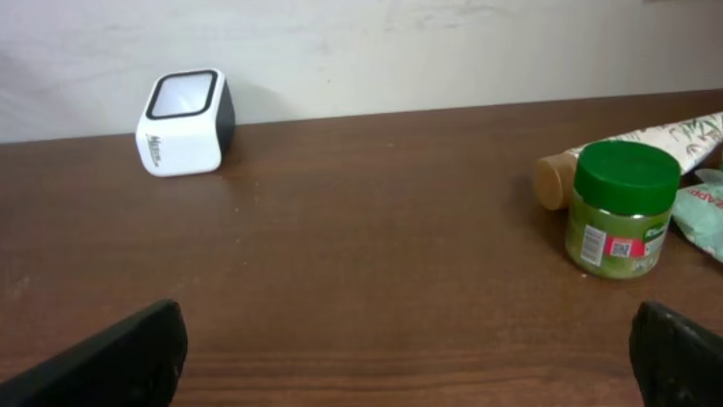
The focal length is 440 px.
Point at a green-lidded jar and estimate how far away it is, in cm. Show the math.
Pixel: (628, 173)
Edge pixels: (607, 277), (634, 144)
Size in the image = sqrt((634 - 607)^2 + (277 - 144)^2) = 136 px
Actual size ≈ 9.9 cm
Distance = focal length * actual size / size in the image = 440 * 9.9 / 136 = 32.0 cm
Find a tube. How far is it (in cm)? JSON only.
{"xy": [688, 138], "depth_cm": 41.1}
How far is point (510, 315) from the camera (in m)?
0.302
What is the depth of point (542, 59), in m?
0.600
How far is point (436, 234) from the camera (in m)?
0.383
